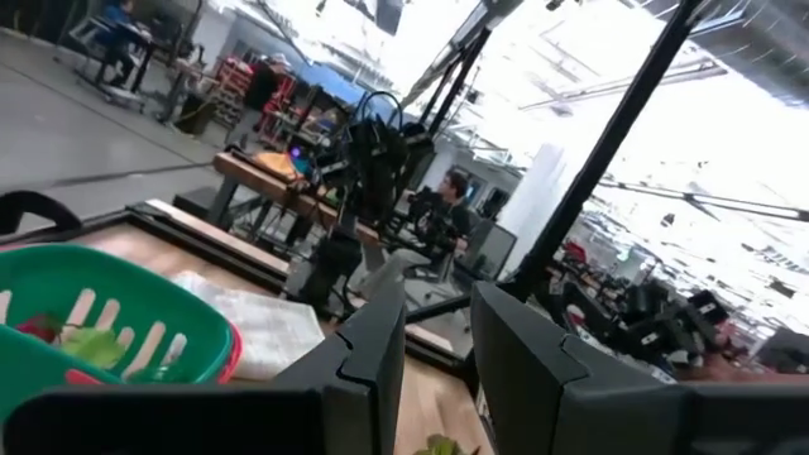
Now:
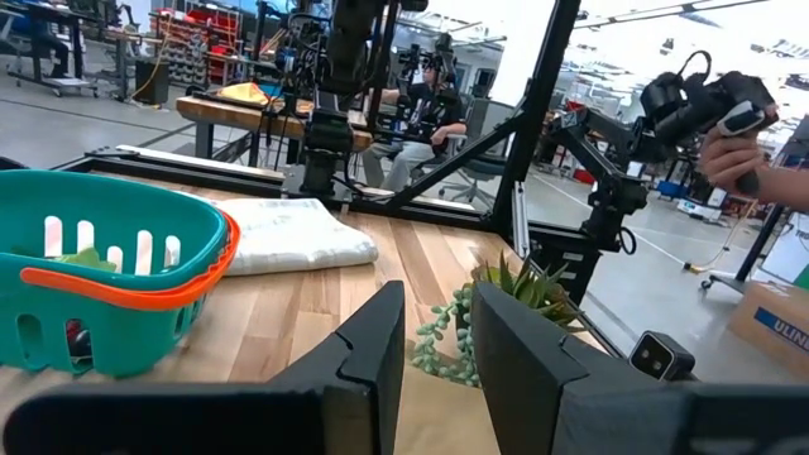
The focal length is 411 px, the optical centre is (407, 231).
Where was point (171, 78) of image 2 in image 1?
[214, 115]
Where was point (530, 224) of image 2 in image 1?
hidden
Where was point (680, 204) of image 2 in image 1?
[656, 370]
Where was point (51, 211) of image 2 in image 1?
[87, 283]
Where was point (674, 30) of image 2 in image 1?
[676, 210]
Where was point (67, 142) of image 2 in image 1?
[102, 149]
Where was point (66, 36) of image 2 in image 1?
[138, 55]
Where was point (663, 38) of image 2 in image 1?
[665, 212]
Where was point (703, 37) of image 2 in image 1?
[701, 223]
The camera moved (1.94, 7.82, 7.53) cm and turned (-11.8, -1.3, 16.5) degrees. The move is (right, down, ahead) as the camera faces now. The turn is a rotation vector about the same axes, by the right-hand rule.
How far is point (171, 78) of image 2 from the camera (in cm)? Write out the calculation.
Match in image 1: (214, 115)
Lens distortion: small
Without the rotation = (214, 115) rotated by (11.8, 1.3, -16.5) degrees = (174, 84)
Shift in y = 84 - 78 = 6 px, too small to triangulate
Estimated depth ≈ 491.4 cm
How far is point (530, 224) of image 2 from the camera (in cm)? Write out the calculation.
Match in image 1: hidden, so can't triangulate
Estimated depth ≈ 86.9 cm
